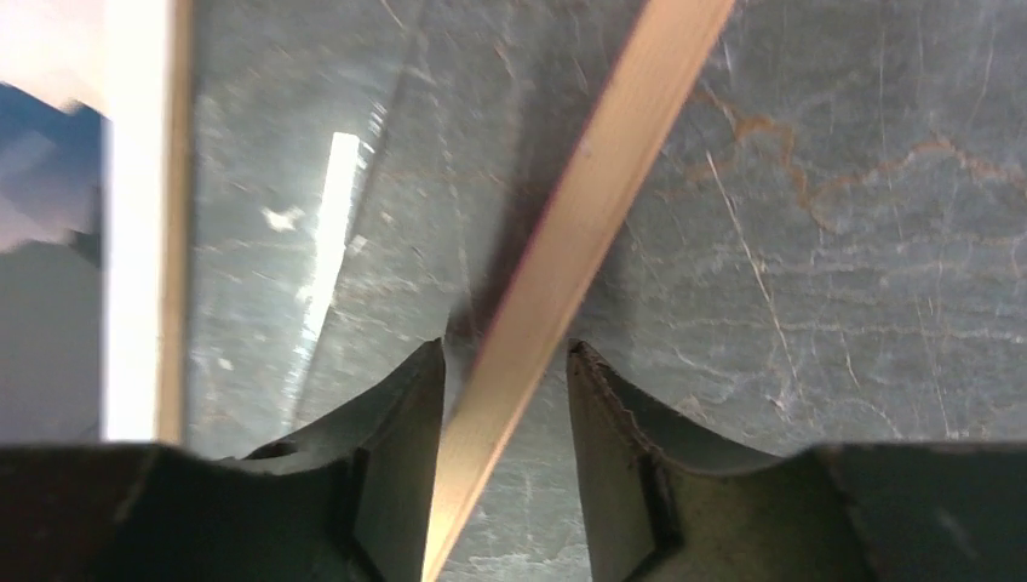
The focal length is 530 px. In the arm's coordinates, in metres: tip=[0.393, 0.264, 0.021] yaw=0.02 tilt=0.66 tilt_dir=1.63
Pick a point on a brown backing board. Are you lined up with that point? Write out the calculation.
Brown backing board: pixel (678, 24)
Spot straight below the gripper: (506, 344)
Error right in the picture ≈ 0.044 m
Error up in the picture ≈ 0.086 m
Picture right, in the arm's axes = (cos(yaw), sin(yaw)) = (cos(0.02), sin(0.02)) = (1.000, 0.020)
Picture up, in the arm's axes = (-sin(yaw), cos(yaw)) = (-0.020, 1.000)
Move = error right × picture right + error up × picture up = 0.044 × (1.000, 0.020) + 0.086 × (-0.020, 1.000) = (0.042, 0.087) m
Goal = tip + move = (0.393, 0.264) + (0.042, 0.087) = (0.435, 0.351) m
Distance to move = √(0.042² + 0.087²) = 0.097 m
Lined up (within 0.02 m)? 0.097 ≥ 0.02, so no
